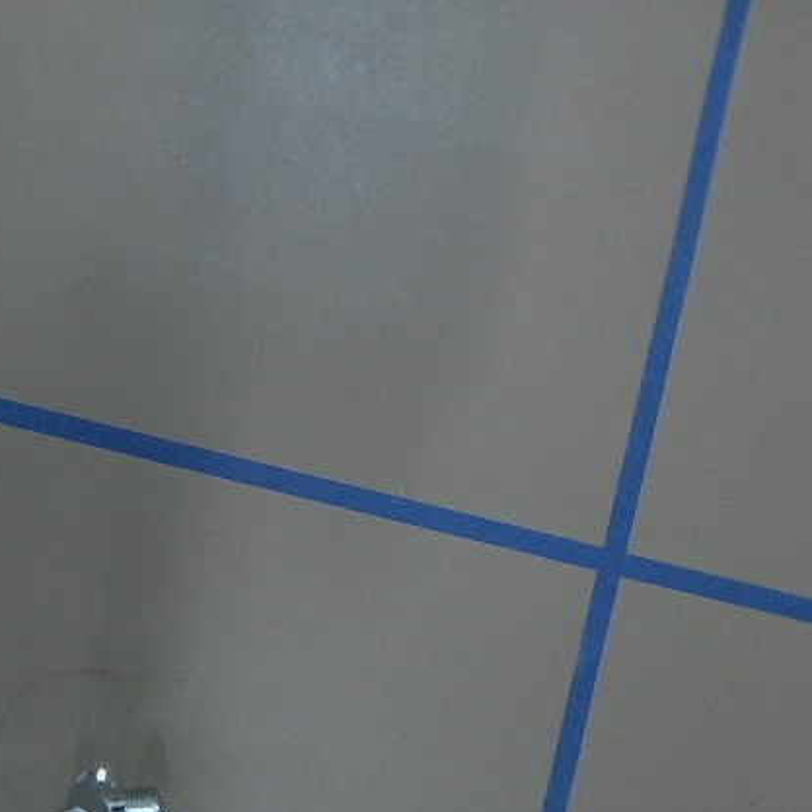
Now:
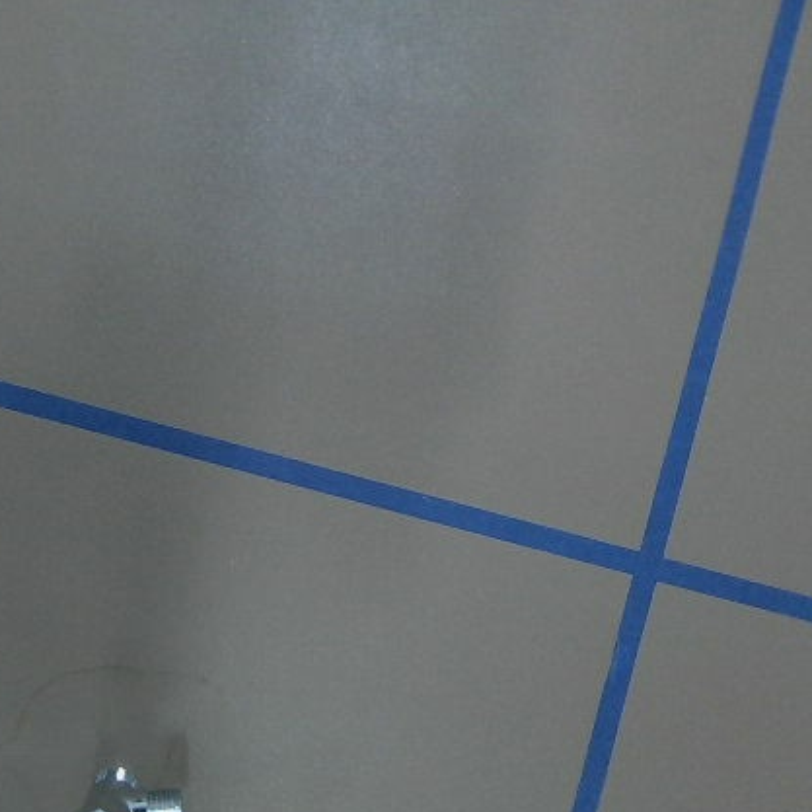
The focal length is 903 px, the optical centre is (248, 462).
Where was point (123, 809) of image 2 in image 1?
[101, 807]
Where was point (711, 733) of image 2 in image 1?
[677, 722]
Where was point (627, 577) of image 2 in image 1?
[592, 573]
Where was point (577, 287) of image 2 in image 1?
[536, 291]
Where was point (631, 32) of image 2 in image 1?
[583, 43]
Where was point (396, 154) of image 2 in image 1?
[357, 166]
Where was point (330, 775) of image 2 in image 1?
[305, 772]
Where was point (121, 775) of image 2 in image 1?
[102, 776]
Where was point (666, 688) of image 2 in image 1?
[632, 679]
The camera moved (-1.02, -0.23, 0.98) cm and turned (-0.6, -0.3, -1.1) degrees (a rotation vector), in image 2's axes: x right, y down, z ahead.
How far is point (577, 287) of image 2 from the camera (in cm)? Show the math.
In image 1: (536, 291)
Lens distortion: small
Corrected for the turn = (536, 291) rotated by (0.6, 0.3, 1.1) degrees = (545, 287)
Disparity in x = 545 - 577 = -32 px
Pixels from centre = 545 - 248 = 297 px
Depth = (focal length * move right - pixels from centre * move ahead) / disparity = (903 * (-1.02) - 297 * 0.98) / (-32) = (-921.06 - 291.06) / (-32) = -1212.12 / (-32) = 37.9 cm
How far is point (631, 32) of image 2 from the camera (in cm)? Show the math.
In image 1: (583, 43)
Lens distortion: small
Corrected for the turn = (583, 43) rotated by (0.6, 0.3, 1.1) degrees = (598, 37)
Disparity in x = 598 - 631 = -33 px
Pixels from centre = 598 - 248 = 350 px
Depth = (focal length * move right - pixels from centre * move ahead) / disparity = (903 * (-1.02) - 350 * 0.98) / (-33) = (-921.06 - 343) / (-33) = -1264.06 / (-33) = 38.3 cm
